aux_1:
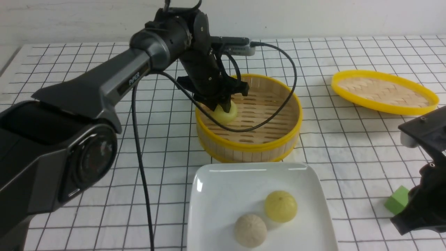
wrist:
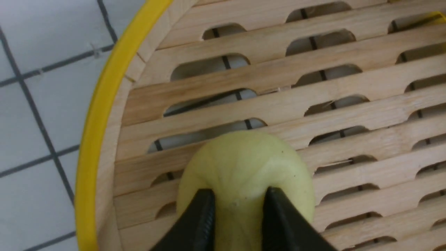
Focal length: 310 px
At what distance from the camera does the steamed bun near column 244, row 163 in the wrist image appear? 4.3 inches.
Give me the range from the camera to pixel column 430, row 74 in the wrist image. 5.9 inches.
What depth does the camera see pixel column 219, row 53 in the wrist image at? 5.4 inches.
